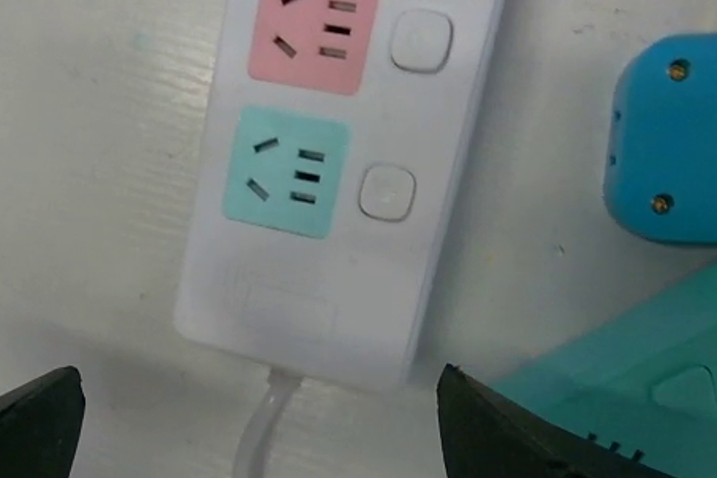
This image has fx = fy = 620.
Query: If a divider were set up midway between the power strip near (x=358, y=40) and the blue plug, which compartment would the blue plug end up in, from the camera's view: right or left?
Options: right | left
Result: right
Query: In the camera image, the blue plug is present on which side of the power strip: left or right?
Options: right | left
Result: right
